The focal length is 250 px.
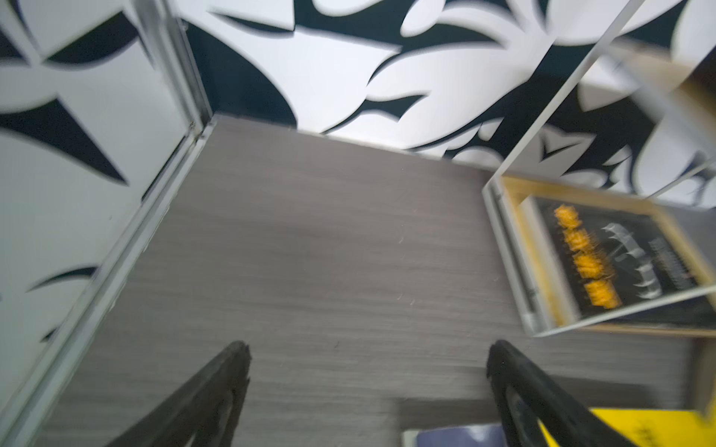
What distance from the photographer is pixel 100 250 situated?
0.953 feet

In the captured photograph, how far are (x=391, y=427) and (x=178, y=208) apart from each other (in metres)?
0.299

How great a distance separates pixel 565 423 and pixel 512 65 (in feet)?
1.341

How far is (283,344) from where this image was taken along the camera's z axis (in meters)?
0.229

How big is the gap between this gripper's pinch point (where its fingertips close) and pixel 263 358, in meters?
0.170

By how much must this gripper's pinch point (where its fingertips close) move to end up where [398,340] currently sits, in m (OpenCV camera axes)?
(0.032, 0.068, 0.157)

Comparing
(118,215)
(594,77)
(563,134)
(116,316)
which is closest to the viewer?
(116,316)

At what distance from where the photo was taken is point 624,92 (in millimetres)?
373

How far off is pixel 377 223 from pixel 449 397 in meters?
0.184

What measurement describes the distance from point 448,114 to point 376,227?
0.224 metres

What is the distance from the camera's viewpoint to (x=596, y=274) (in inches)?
10.80

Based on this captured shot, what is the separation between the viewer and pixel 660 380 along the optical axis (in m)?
0.280

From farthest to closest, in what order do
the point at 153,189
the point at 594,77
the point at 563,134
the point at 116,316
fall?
the point at 563,134 → the point at 594,77 → the point at 153,189 → the point at 116,316

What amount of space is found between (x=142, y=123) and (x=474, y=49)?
0.447 meters

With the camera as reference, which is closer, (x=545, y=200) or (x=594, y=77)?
(x=545, y=200)

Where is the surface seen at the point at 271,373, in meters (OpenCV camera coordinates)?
(-0.083, 0.129, 0.216)

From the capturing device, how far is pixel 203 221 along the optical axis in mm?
278

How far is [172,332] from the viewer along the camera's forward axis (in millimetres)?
218

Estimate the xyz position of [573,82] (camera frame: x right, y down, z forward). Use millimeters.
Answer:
(223, -132, 270)

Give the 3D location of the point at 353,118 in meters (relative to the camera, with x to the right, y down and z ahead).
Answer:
(-0.023, -0.149, 0.418)

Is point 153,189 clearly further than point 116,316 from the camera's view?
Yes

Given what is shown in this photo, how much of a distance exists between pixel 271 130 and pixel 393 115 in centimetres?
19.4

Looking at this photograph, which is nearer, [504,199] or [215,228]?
[215,228]

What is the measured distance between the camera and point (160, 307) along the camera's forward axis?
0.743ft

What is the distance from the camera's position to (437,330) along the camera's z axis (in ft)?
0.863

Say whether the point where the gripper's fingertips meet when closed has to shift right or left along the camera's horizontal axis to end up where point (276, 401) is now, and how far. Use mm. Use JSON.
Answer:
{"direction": "left", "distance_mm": 74}

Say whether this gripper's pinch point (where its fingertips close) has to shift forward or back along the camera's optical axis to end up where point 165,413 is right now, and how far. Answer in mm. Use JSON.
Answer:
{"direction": "back", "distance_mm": 35}
